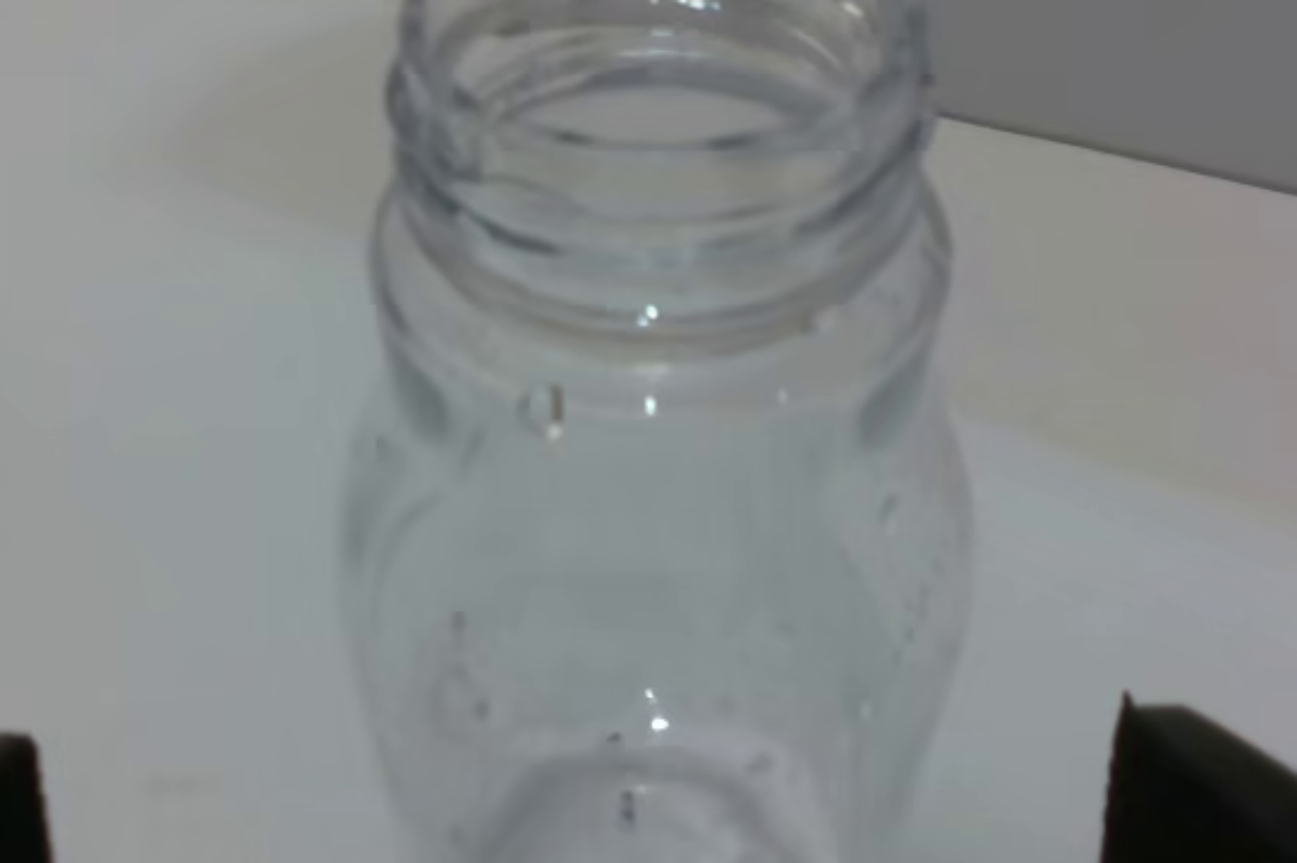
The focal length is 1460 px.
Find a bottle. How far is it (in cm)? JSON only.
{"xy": [660, 516], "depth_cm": 29.0}
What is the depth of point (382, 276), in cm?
34.6
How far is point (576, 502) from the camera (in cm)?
29.2
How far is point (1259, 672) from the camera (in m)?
0.27
